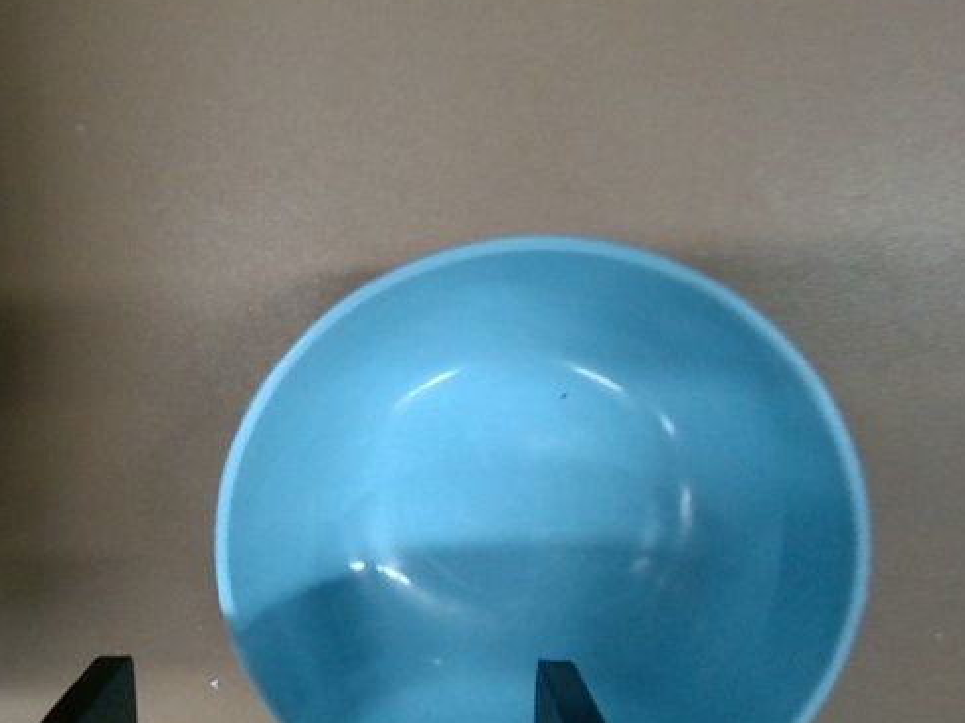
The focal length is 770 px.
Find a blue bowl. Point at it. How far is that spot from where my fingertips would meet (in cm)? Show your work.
Where the fingertips would meet: pixel (333, 712), depth ≈ 16.4 cm
Blue bowl: pixel (536, 449), depth ≈ 20.6 cm
Ahead = object depth − fingertip depth = 20.6 − 16.4 = 4.2 cm
Right of the fingertips ≈ 5.2 cm
Down from the fingertips ≈ -5.5 cm
Straight-line distance = √(ahead² + right² + down²) = √(4.2² + 5.2² + (-5.5)²) = 8.7 cm
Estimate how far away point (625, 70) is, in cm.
19.3
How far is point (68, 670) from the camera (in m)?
0.235
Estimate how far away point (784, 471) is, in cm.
17.1
